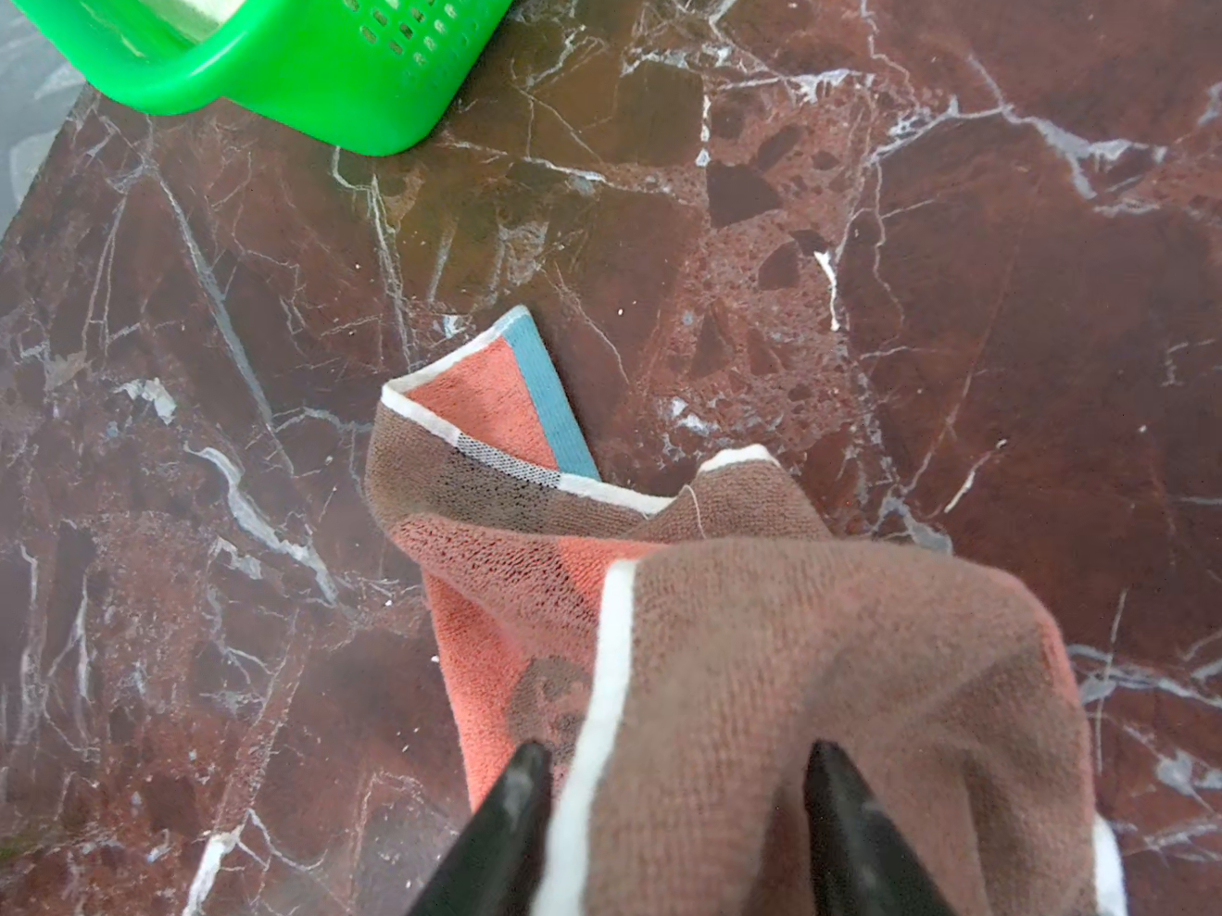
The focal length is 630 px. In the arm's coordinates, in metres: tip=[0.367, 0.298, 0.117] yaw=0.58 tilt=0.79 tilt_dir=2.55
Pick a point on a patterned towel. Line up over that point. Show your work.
Patterned towel: pixel (653, 627)
Going straight down, the gripper lands at: (663, 771)
Gap right in the picture ≈ -0.003 m
Gap up in the picture ≈ 0.019 m
Picture right, in the arm's axes = (cos(yaw), sin(yaw)) = (cos(0.58), sin(0.58)) = (0.836, 0.548)
Picture up, in the arm's axes = (-sin(yaw), cos(yaw)) = (-0.548, 0.836)
Move = gap right × picture right + gap up × picture up = -0.003 × (0.836, 0.548) + 0.019 × (-0.548, 0.836) = (-0.013, 0.014) m
Target = tip + move = (0.367, 0.298) + (-0.013, 0.014) = (0.354, 0.312) m
Distance to move = √((-0.013)² + 0.014²) = 0.019 m
Lined up already (within 0.02 m)? 0.019 < 0.02, so yes
